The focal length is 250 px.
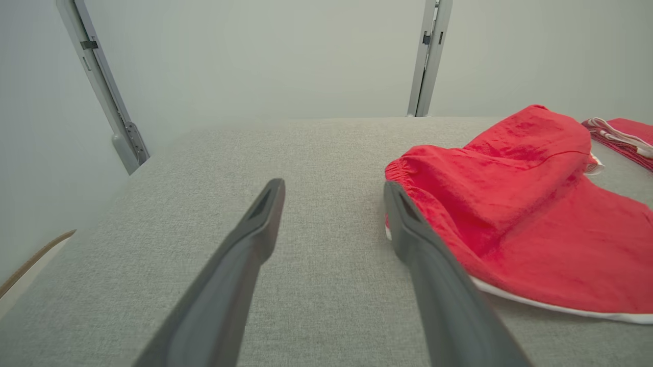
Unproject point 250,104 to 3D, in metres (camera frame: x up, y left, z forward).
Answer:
(0.244, 0.258, 0.850)

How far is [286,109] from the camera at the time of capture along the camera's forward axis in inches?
34.04

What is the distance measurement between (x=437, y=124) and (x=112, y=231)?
0.523 metres

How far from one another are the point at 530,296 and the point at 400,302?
9.6cm

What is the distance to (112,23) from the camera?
69.2 cm

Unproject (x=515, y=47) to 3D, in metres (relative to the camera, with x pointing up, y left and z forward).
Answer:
(0.410, -0.601, 0.766)

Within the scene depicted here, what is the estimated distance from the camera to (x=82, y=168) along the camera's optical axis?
621mm

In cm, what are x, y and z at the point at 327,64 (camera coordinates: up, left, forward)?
(35.3, -0.5, 78.9)

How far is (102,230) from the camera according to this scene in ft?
0.883

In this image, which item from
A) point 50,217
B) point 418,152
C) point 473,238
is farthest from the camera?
point 50,217

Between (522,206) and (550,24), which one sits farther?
(550,24)

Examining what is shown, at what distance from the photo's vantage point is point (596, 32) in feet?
2.418

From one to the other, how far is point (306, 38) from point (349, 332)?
2.551 feet

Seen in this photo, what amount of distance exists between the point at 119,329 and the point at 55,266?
0.127 meters

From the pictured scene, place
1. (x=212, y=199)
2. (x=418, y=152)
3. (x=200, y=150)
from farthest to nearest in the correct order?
1. (x=200, y=150)
2. (x=212, y=199)
3. (x=418, y=152)

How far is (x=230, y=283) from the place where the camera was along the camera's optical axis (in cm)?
6.5

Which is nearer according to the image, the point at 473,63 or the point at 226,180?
the point at 226,180

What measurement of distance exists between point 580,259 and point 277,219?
0.280 m

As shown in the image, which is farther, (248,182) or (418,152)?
(248,182)

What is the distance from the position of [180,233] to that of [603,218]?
442 millimetres

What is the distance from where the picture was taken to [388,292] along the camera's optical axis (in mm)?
207

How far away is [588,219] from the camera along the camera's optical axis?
24.6cm

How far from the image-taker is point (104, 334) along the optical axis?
0.182 meters
